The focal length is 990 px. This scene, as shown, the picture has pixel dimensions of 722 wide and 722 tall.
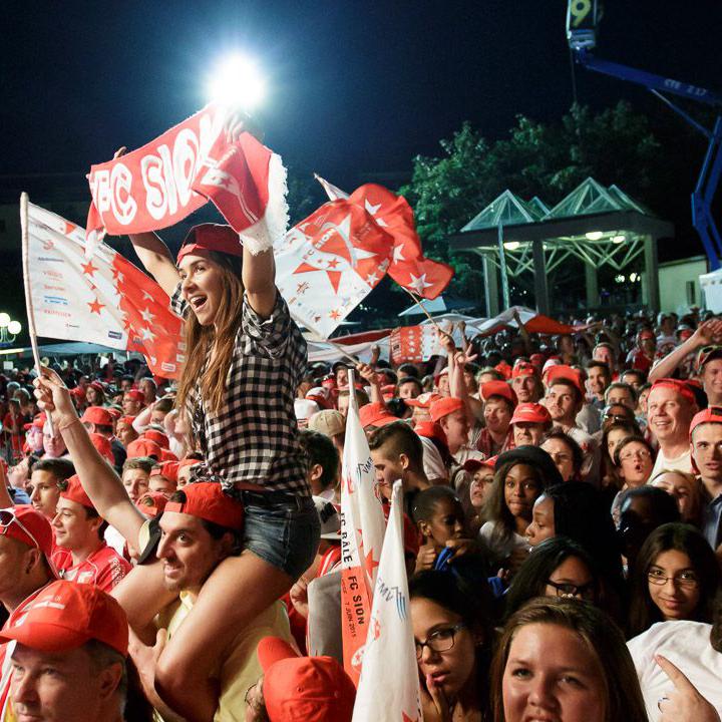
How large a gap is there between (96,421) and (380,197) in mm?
3667

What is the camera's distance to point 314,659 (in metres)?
2.84

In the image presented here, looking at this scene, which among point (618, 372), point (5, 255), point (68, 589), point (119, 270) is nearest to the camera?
point (68, 589)

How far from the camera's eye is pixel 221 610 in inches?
127

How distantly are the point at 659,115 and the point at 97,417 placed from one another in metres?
51.2

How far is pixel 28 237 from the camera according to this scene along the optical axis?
5355mm

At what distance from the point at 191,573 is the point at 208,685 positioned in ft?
1.22

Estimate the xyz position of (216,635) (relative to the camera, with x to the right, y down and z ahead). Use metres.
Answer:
(-0.47, 0.89, 3.22)

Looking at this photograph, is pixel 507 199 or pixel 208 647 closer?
pixel 208 647

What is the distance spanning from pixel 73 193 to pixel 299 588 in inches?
2539

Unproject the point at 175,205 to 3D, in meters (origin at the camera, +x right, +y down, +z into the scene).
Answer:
(-0.78, -0.66, 4.18)

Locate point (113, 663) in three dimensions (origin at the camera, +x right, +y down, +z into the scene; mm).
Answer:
(-723, 884, 2889)

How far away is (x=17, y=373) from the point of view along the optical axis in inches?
1014

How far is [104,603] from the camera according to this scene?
2953 millimetres

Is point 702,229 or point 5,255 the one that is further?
point 5,255

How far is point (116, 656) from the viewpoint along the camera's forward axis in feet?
9.53

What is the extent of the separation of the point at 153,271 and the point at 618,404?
4.96 metres

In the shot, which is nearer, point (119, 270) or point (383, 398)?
point (119, 270)

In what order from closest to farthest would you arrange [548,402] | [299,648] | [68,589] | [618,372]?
1. [68,589]
2. [299,648]
3. [548,402]
4. [618,372]

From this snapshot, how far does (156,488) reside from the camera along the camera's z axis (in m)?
6.25

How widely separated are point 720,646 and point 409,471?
2699mm

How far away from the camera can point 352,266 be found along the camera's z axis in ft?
30.8

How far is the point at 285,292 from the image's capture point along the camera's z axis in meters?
9.44
